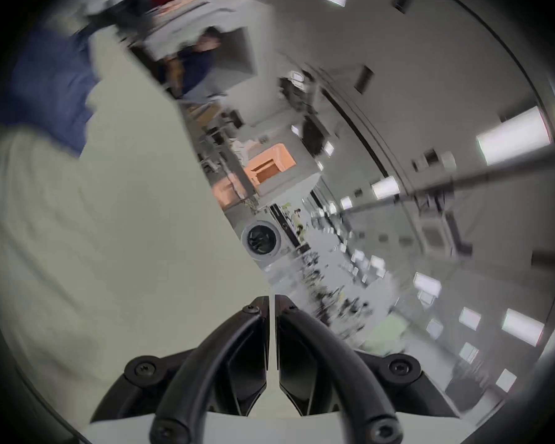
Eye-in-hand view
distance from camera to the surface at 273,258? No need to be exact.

2.0 m

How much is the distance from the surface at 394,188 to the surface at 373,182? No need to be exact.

4.3 m

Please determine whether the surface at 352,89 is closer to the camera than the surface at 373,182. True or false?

true

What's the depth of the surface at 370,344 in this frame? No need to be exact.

3.7 m

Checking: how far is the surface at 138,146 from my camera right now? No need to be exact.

0.4 m

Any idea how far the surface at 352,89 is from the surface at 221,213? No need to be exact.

6.8 m

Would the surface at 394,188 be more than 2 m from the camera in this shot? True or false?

true

